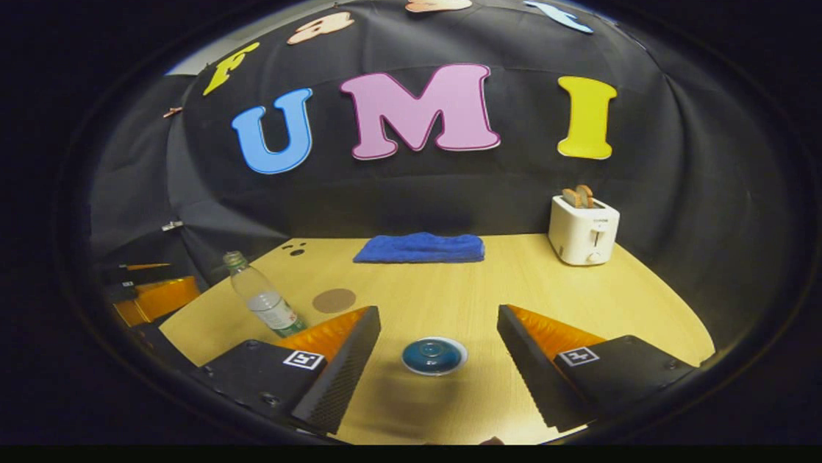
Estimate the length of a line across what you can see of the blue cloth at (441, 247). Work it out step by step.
Physical size ≈ 35.6 cm
Edge pixels: (363, 247), (484, 247)
Size in the image = 484 - 363 = 121 px
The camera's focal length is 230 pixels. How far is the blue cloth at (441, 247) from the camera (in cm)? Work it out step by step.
Distance from the camera = focal length · physical size / size in the image = 230 · 35.6 / 121 = 67.7 cm
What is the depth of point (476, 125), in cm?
54.6
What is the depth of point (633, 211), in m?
0.592
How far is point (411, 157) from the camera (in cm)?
60.6
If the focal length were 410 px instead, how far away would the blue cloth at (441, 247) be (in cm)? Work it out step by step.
Distance from the camera = focal length · physical size / size in the image = 410 · 35.6 / 121 = 120.6 cm
